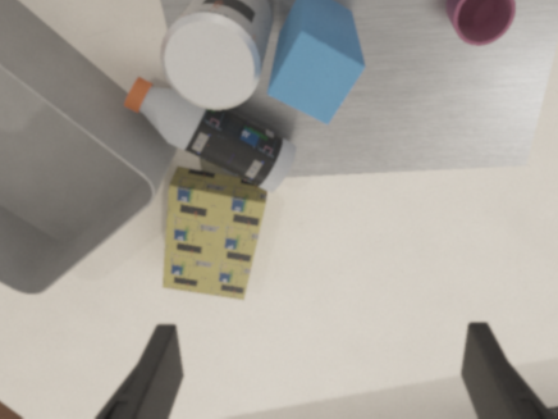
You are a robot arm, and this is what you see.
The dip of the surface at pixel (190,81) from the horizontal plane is 0°.
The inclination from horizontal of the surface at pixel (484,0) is 0°.
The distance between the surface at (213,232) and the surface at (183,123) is 0.142 metres.
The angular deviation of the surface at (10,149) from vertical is 90°.
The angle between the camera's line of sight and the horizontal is 51°.
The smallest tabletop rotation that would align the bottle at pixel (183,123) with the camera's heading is 65°.
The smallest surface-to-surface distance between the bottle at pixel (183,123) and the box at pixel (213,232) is 0.015 metres.
